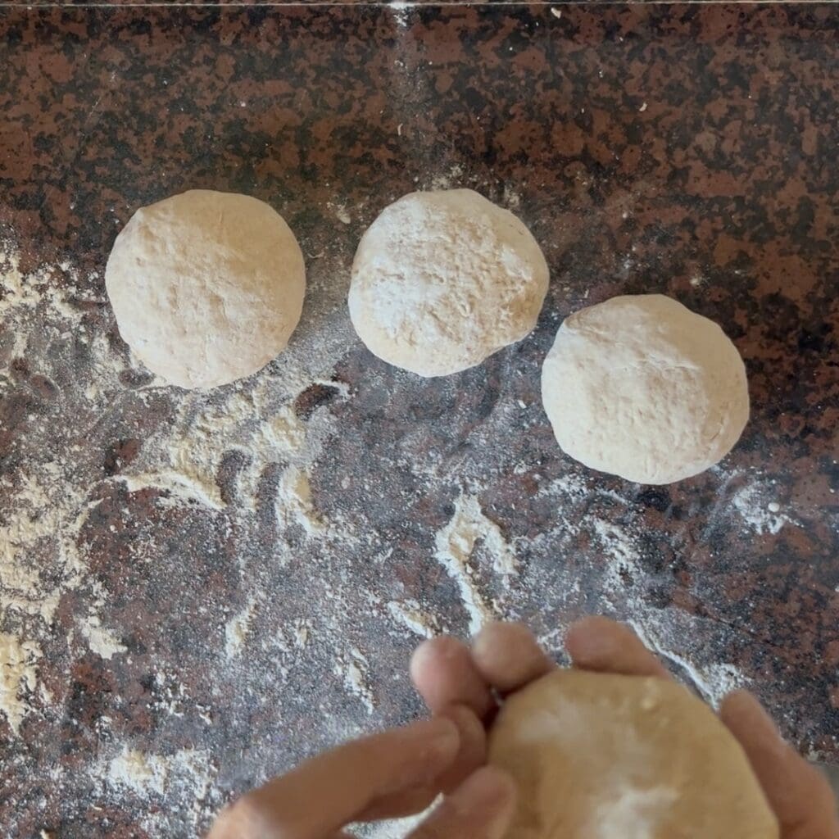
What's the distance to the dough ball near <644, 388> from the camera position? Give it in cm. 44.2 cm
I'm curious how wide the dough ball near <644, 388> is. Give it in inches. 3.1 in
